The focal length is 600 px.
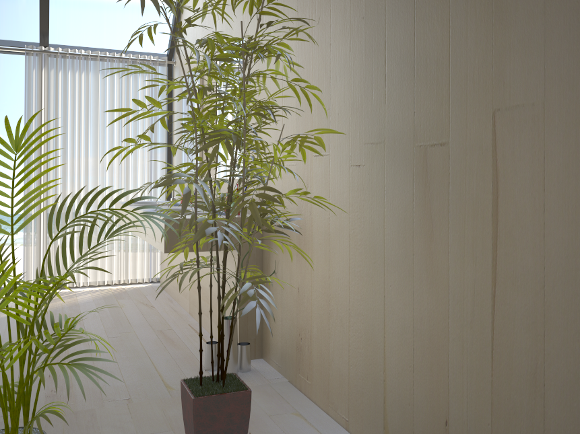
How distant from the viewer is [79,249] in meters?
1.91

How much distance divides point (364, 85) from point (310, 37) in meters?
0.28

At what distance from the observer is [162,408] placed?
2630 millimetres

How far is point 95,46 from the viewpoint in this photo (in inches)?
584

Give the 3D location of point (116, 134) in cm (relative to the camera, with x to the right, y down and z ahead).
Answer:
(-157, -74, 539)

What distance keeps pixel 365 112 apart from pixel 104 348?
2.22 metres

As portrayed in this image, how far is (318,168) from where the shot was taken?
2.59 m

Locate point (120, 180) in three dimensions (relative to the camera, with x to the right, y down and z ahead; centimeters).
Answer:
(-152, -33, 537)

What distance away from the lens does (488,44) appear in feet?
5.11

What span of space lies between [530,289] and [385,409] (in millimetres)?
860

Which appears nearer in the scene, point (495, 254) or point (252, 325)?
point (495, 254)

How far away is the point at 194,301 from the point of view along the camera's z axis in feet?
13.9

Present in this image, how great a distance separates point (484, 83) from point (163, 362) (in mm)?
2361

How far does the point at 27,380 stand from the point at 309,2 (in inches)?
73.8

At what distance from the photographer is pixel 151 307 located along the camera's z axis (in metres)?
4.63

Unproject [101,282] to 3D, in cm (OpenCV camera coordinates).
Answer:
(-167, 57, 539)

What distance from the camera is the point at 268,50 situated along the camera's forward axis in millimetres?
2118

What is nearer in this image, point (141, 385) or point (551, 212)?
point (551, 212)

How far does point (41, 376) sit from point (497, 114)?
1430 mm

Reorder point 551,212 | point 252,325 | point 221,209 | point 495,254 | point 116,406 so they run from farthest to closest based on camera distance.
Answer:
point 252,325, point 116,406, point 221,209, point 495,254, point 551,212

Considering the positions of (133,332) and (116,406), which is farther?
(133,332)

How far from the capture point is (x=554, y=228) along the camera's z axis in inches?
54.2

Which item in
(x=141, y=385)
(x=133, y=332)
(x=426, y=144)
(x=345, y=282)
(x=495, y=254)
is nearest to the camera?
(x=495, y=254)
